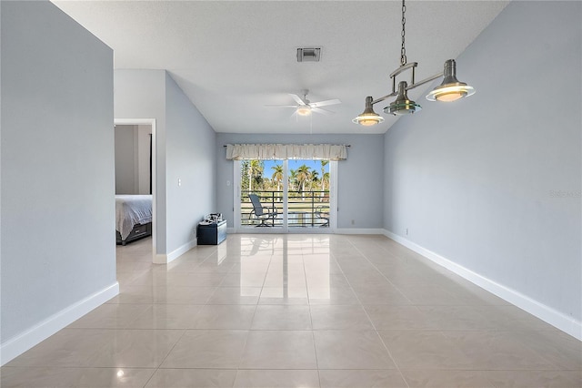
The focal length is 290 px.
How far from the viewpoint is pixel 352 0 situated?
276 cm

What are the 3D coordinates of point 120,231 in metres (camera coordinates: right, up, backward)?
(-2.97, -0.66, -5.05)

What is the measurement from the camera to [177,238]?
14.3 feet

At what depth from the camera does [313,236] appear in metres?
6.37

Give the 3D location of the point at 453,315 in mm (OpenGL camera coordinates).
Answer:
(1331, -995, -2377)

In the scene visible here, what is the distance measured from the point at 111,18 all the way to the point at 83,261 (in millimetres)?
2359

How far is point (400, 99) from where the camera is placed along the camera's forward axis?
5.83 ft

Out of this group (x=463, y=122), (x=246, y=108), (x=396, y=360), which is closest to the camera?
(x=396, y=360)

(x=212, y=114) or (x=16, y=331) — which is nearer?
(x=16, y=331)

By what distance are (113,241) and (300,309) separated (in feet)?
6.34

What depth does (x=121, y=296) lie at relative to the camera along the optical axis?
2.79m

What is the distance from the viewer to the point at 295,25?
3.07m

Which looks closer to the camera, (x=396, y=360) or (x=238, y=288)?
(x=396, y=360)

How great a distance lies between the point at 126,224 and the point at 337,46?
14.4 ft

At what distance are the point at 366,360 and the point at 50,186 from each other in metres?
2.45

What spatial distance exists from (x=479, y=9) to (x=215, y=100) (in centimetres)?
383

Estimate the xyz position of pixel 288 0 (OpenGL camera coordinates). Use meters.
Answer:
(-0.02, 1.84, -2.76)

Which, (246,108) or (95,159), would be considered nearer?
(95,159)

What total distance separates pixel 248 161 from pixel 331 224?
246cm

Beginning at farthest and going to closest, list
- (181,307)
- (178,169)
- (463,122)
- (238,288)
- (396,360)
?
(178,169) > (463,122) > (238,288) > (181,307) > (396,360)

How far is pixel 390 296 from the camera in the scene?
279 centimetres

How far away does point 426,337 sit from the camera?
202 cm

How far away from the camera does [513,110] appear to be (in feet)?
8.95
